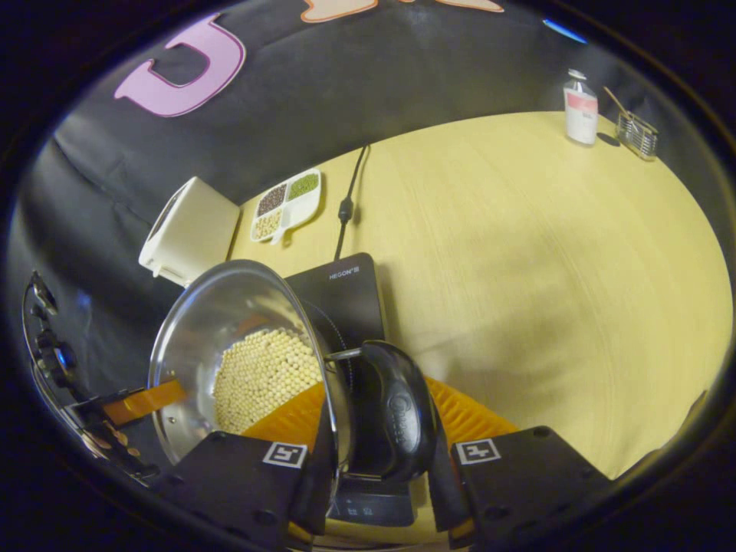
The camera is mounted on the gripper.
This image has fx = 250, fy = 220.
<question>Camera distance of the point at (556,284) in metres?</question>
<answer>Approx. 0.203 m.</answer>
<question>what's the real distance the point at (333,179) to the point at (371,248)
In metres, please.</question>
<answer>Approx. 0.204 m.</answer>
<question>Compare the depth of the point at (333,179) and the point at (560,241); which is closer to the camera?</question>
<answer>The point at (560,241).</answer>
<question>Depth estimate for the point at (437,170), please. In metres, please.</question>
<answer>Approx. 0.336 m.</answer>
<question>Measure the straight-line distance from the point at (437,170) to the point at (257,426). In metres, please.</question>
<answer>Approx. 0.395 m.</answer>
<question>Which one's nearer, the point at (371,248) or the point at (257,426)?</question>
<answer>The point at (257,426).</answer>
<question>Depth of the point at (520,159) from the viewer in metres?</question>
<answer>Approx. 0.284 m.</answer>
